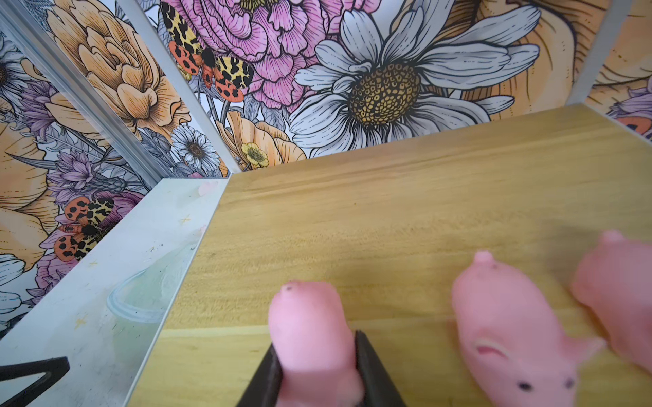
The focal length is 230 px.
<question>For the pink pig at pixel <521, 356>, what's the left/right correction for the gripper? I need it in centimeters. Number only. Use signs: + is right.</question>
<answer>6.1</answer>
